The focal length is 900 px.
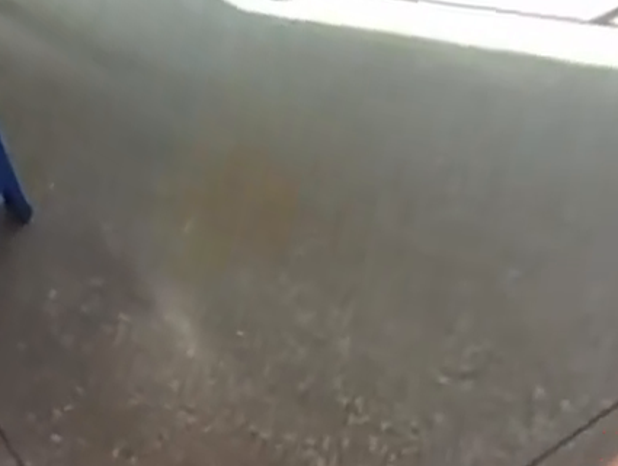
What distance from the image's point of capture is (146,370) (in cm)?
130.9

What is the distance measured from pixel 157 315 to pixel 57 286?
0.175 metres

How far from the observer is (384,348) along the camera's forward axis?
1.304 metres

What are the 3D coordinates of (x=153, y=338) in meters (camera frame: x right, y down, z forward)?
(-0.253, 0.172, 1.440)

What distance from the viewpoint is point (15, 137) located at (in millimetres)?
1611

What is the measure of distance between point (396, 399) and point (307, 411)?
13.2cm

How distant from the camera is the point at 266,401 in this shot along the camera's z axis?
131.7 centimetres

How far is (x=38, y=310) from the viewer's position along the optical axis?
147.0 centimetres

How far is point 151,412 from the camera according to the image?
126.8 centimetres

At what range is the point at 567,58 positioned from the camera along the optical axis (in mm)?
1939

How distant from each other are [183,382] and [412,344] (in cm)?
33.5

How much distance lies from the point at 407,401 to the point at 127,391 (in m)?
0.413

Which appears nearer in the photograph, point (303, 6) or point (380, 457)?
point (380, 457)

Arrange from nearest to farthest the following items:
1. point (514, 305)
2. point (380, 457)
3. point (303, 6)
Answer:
point (380, 457) → point (514, 305) → point (303, 6)

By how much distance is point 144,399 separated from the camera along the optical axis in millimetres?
1285

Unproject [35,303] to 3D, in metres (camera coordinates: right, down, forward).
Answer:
(-0.469, 0.121, 1.500)

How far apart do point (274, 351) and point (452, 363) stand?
0.268m

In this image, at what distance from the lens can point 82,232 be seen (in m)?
1.741

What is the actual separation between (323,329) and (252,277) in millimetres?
217

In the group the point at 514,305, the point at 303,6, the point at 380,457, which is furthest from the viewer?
the point at 303,6

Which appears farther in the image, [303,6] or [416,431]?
[303,6]

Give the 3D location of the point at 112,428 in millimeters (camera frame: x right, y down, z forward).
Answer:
(-284, 284, 1269)

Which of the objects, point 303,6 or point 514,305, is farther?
point 303,6
